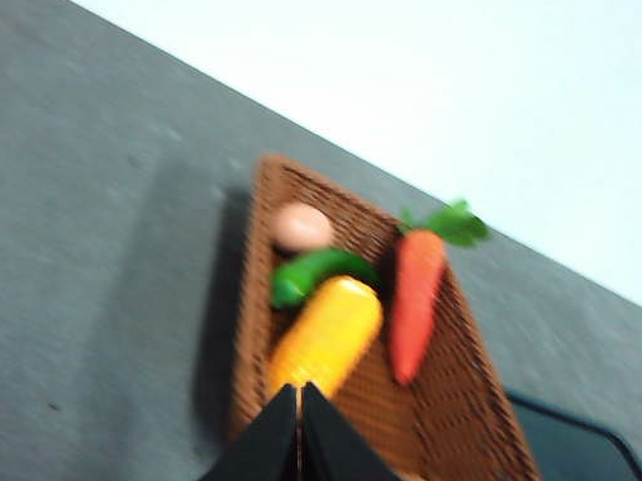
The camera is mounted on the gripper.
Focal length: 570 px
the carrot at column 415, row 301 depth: 0.453 metres
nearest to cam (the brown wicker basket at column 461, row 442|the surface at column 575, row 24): the brown wicker basket at column 461, row 442
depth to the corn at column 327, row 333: 0.341 metres
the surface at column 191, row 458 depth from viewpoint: 0.289 metres
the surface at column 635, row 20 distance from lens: 0.764 metres
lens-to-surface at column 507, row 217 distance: 0.931 metres
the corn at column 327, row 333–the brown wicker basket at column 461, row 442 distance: 0.117 metres
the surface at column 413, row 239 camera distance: 0.491 metres
